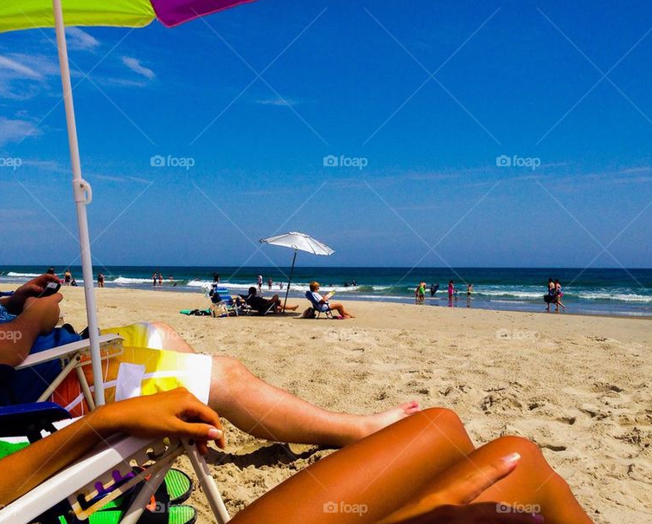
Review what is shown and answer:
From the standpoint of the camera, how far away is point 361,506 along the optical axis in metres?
1.15

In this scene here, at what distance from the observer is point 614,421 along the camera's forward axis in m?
3.51

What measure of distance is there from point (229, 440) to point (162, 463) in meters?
1.90

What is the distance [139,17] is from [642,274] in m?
58.8

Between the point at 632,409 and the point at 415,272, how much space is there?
182 feet

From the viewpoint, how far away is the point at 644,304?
76.7 ft

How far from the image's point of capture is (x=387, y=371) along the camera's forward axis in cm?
477

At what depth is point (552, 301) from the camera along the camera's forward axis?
743 inches

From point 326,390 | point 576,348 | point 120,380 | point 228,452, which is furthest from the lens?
point 576,348

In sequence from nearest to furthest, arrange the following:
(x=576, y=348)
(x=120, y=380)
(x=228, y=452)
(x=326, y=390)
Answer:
(x=120, y=380) < (x=228, y=452) < (x=326, y=390) < (x=576, y=348)

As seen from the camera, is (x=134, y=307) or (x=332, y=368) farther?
(x=134, y=307)

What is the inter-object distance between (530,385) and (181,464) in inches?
101

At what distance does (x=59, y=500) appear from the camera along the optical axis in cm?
118

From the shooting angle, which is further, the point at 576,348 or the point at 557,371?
the point at 576,348

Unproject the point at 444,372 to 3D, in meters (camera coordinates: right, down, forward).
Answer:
(0.95, 0.88, 4.75)

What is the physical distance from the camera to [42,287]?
125 inches

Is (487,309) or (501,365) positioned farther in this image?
(487,309)

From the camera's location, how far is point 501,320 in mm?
12800

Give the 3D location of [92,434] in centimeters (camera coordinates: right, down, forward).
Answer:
(-49, 36, 126)

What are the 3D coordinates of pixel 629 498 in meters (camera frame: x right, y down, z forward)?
(1.29, 1.01, 2.55)

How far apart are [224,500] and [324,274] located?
54.0 metres

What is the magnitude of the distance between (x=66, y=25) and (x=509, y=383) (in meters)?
3.73

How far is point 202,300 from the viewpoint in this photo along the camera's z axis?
23200 mm
